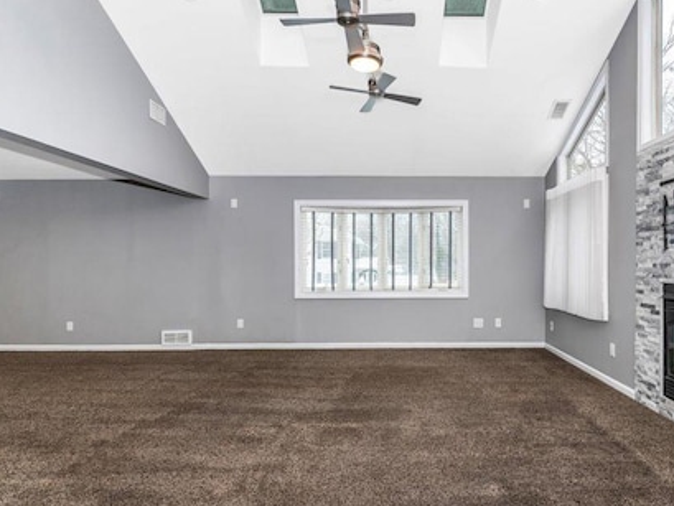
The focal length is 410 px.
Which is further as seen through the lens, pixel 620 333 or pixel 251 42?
pixel 251 42

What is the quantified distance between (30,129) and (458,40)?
12.7 ft

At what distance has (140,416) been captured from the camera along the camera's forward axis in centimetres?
378

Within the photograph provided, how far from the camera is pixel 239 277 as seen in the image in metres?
6.48

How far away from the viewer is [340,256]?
6.45 metres

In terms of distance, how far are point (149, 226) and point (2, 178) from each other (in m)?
2.18

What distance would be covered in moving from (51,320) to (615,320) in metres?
7.56

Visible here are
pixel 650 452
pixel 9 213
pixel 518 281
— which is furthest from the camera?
pixel 9 213

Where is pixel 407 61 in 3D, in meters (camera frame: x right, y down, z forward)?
(0.79, -2.02, 4.37)

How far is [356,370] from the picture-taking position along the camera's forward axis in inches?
194

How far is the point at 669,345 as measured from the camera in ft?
9.69

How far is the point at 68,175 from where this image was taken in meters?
6.57

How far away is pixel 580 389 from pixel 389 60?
12.8 feet

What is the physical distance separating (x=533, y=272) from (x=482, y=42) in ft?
10.8

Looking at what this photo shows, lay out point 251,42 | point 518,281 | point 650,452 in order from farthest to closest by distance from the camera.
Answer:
point 518,281, point 251,42, point 650,452

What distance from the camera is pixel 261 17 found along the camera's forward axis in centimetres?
455

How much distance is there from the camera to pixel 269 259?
6.43 metres

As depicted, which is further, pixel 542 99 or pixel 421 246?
pixel 421 246

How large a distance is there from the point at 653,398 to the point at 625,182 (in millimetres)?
1972

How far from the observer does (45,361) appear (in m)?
6.06

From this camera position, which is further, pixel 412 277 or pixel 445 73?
pixel 412 277

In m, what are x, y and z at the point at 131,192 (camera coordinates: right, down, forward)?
(-2.95, -0.89, 6.77)

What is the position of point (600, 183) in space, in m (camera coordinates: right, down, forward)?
(2.75, -0.72, 3.92)
